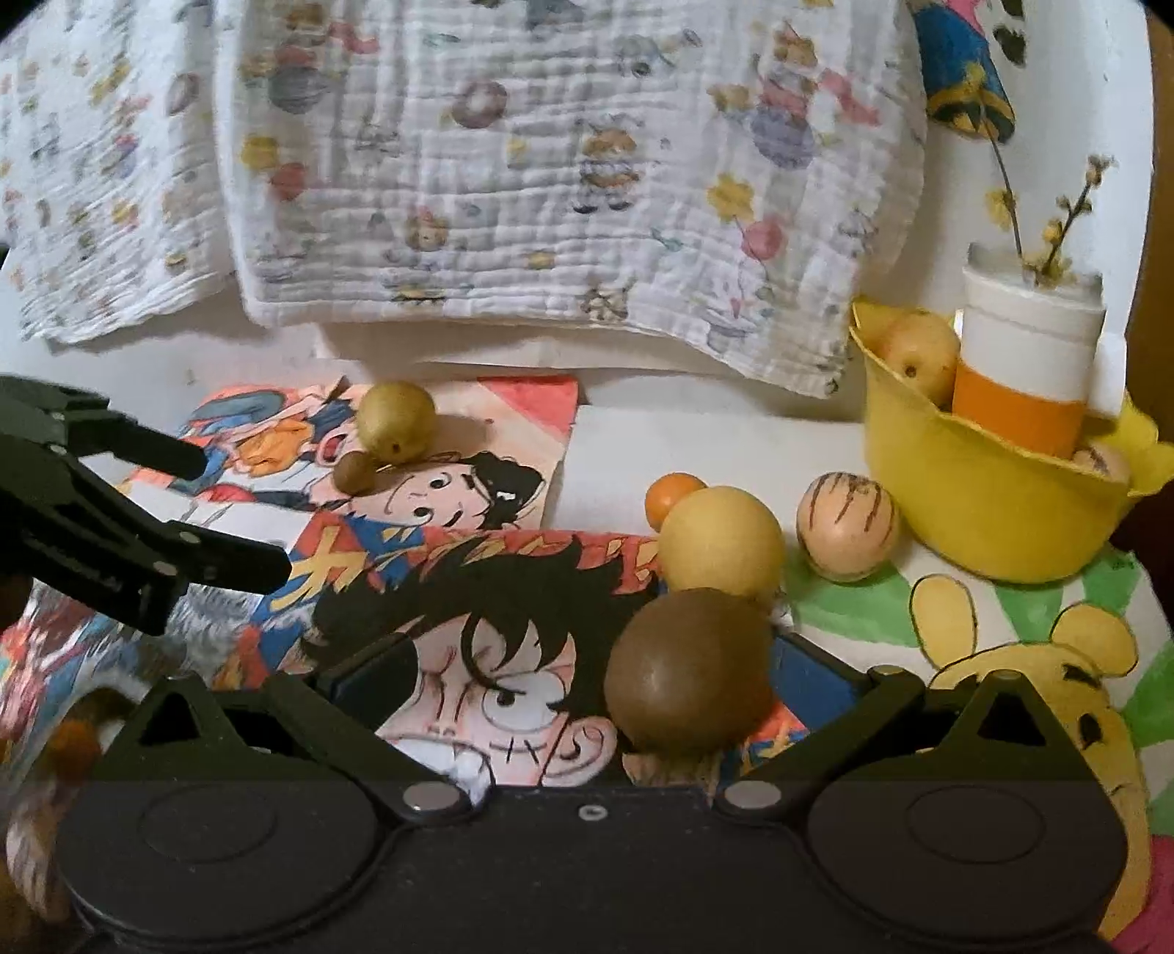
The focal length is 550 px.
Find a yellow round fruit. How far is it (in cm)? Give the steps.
Location: (719, 538)
Opposite edges: (660, 533), (785, 550)
Apparent size = sqrt((785 - 660)^2 + (550 - 533)^2) = 126 px
True size ≈ 5.4 cm
Depth = focal length * true size / apparent size = 550 * 5.4 / 126 = 23.6 cm
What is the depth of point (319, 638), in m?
0.236
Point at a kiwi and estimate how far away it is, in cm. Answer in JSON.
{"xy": [687, 684], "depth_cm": 17.3}
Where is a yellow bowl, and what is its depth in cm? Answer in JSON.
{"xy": [1012, 514], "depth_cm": 20.0}
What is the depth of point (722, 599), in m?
0.191
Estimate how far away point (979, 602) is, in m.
0.236
